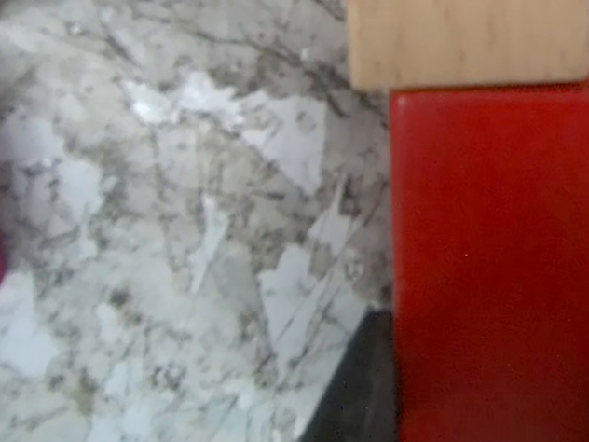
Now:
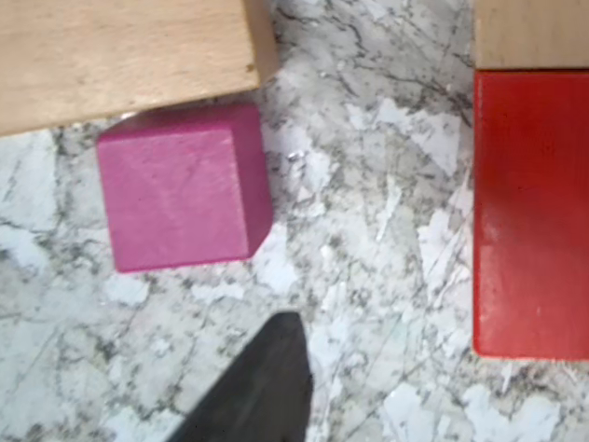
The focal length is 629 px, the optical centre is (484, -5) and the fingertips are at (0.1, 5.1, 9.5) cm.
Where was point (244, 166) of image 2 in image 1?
out of view
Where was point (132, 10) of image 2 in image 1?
out of view
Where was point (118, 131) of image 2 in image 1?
out of view
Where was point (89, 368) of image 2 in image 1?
out of view
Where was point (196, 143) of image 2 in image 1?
out of view
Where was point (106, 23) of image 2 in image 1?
out of view
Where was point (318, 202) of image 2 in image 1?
[85, 239]
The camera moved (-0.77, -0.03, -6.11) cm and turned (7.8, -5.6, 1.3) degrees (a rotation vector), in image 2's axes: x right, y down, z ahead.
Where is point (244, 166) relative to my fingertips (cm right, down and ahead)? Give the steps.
Same point in image 1: out of view, so can't triangulate
Depth ≈ 13.8 cm
Right of the camera ≈ -5.3 cm
Down from the camera ≈ 3.5 cm
Offset = (right, down, depth) − fingertips = (-5.3, 3.5, 13.8) − (0.1, 5.1, 9.5) = (-5.4, -1.6, 4.3) cm
If I closed now, would that point be between the fingertips? no
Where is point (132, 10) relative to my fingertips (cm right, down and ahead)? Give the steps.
Same point in image 1: out of view, so can't triangulate
Depth ≈ 13.2 cm
Right of the camera = (x − centre x) × depth / focal length = (132 − 484) × 13.2 / 629 = -7.4 cm
Down from the camera = (y − centre y) × depth / focal length = (10 − (-5)) × 13.2 / 629 = 0.3 cm
Offset = (right, down, depth) − fingertips = (-7.4, 0.3, 13.2) − (0.1, 5.1, 9.5) = (-7.5, -4.8, 3.7) cm
If I closed now, would that point be between the fingertips? no
